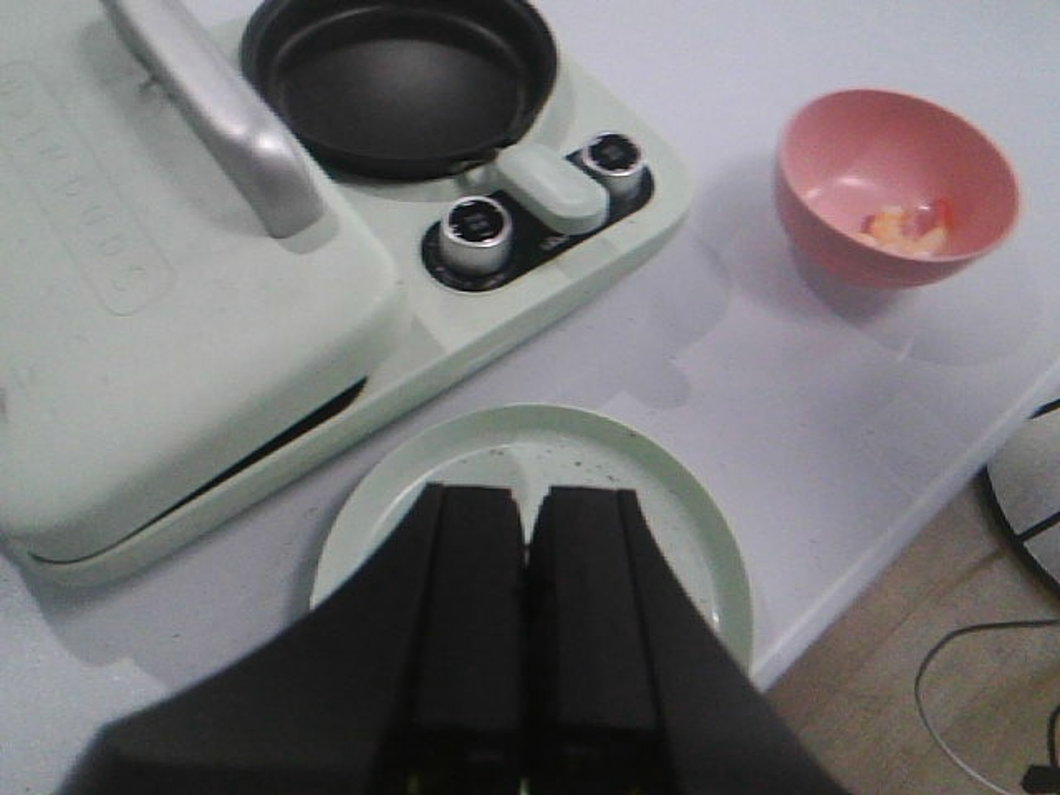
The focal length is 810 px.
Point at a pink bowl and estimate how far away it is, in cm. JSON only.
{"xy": [863, 149], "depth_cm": 50.3}
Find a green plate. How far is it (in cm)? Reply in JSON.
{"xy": [520, 448], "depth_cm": 39.8}
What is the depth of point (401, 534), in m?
0.101
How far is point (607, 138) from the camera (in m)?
0.418
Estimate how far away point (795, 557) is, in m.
0.385
